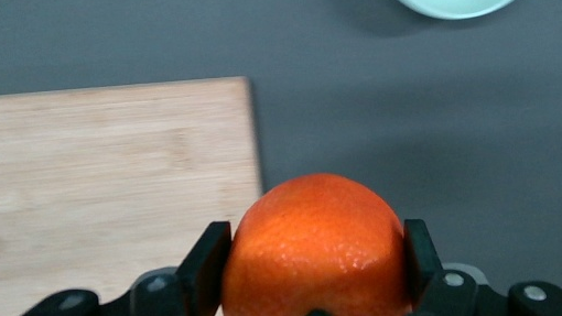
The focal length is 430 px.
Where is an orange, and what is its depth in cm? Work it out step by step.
Pixel: (315, 284)
Edges: (226, 264), (403, 264)
Size in the image = 403 - 226 = 177 px
Actual size: about 5.8 cm
Distance = focal length * actual size / size in the image = 430 * 5.8 / 177 = 14.1 cm
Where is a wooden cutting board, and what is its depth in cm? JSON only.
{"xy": [110, 178], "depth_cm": 34.0}
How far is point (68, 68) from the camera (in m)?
0.328
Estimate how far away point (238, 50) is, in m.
0.344
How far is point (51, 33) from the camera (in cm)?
32.0
